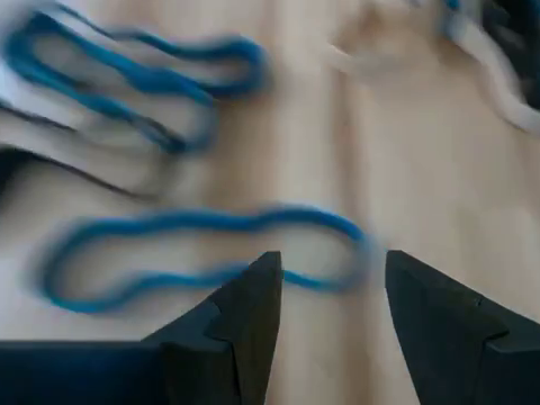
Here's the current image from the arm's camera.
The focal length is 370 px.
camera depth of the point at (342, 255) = 177 millimetres.
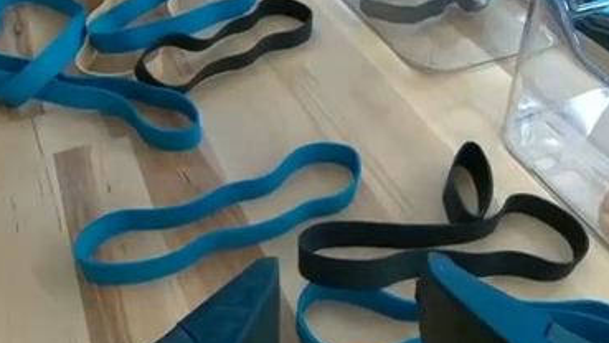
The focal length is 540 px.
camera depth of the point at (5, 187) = 292 millimetres.
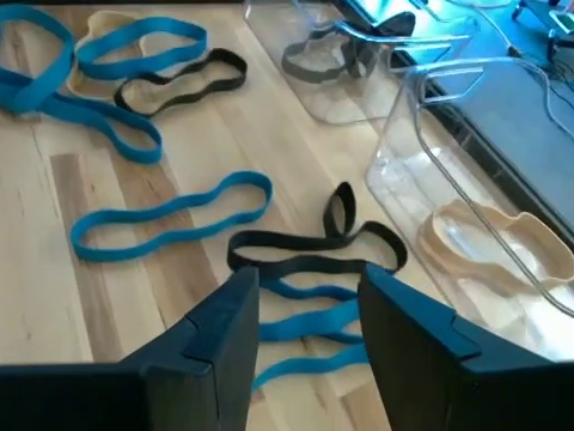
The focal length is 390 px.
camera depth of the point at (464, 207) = 371 millimetres.
